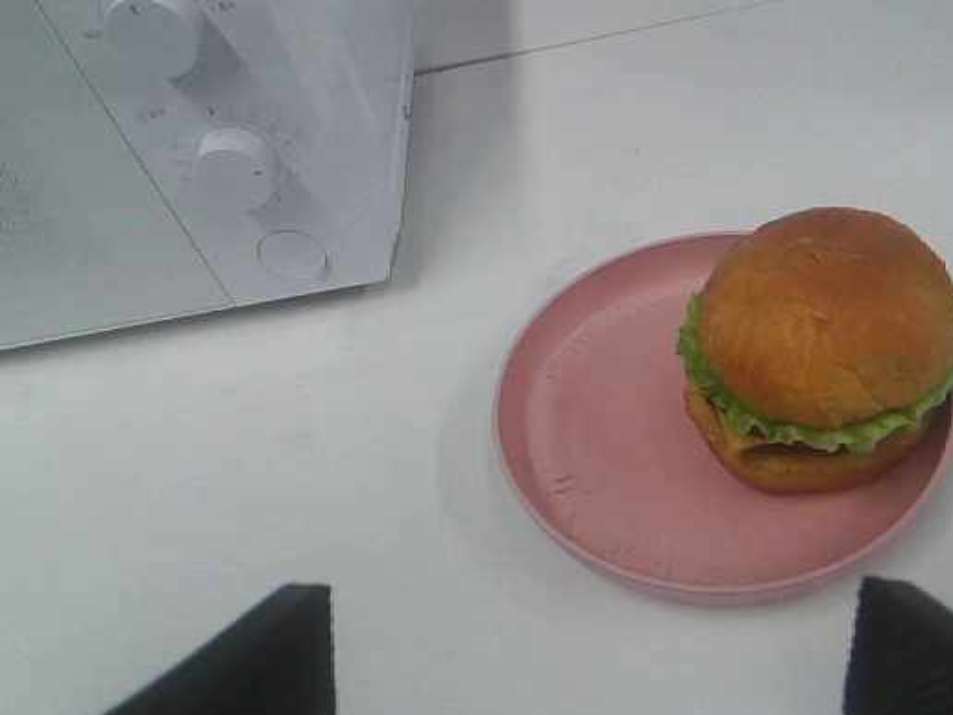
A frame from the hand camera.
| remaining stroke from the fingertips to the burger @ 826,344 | 23cm. |
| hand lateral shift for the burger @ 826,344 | Right 9cm. |
